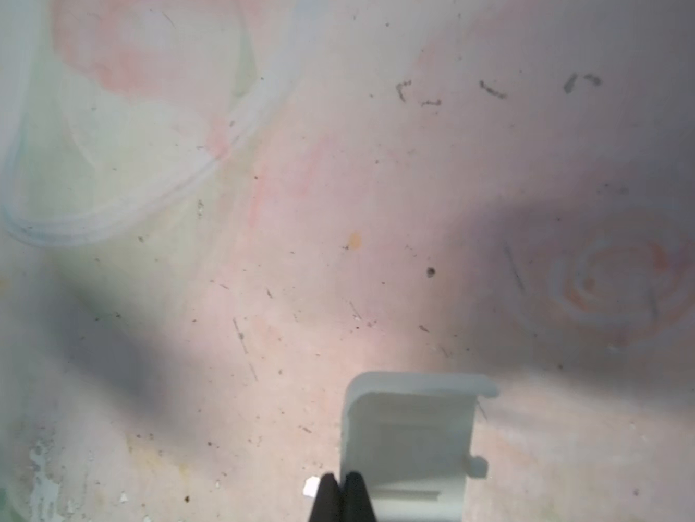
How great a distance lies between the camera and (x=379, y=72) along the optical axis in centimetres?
14.0

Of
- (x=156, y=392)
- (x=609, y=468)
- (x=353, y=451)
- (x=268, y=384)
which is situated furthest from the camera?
(x=156, y=392)

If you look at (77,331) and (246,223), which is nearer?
(246,223)

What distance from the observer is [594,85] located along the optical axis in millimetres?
113

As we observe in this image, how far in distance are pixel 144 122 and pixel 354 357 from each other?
0.163 metres

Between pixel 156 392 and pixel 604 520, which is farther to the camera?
pixel 156 392

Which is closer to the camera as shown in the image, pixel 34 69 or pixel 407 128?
pixel 407 128

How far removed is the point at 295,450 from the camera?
158 mm

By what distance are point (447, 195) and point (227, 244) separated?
0.104 meters

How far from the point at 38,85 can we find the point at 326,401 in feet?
0.866

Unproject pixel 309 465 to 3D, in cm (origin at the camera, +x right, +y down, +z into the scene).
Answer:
(-1.7, 8.8, 15.5)

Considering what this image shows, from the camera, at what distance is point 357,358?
5.71 inches

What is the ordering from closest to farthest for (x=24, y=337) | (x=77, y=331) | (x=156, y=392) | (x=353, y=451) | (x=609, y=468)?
(x=353, y=451) → (x=609, y=468) → (x=156, y=392) → (x=77, y=331) → (x=24, y=337)

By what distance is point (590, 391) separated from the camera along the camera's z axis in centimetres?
11.3

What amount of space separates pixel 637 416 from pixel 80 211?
0.289 metres

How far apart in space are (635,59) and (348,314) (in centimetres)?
11.8

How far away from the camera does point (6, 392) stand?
0.878ft

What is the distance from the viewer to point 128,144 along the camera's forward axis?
0.199 metres

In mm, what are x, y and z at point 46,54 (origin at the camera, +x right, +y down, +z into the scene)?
(-189, -120, 226)

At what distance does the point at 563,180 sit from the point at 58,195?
0.919 ft

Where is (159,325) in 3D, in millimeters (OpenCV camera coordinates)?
(-106, 35, 193)

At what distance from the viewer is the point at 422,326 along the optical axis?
0.440 ft

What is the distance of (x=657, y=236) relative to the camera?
10.7cm
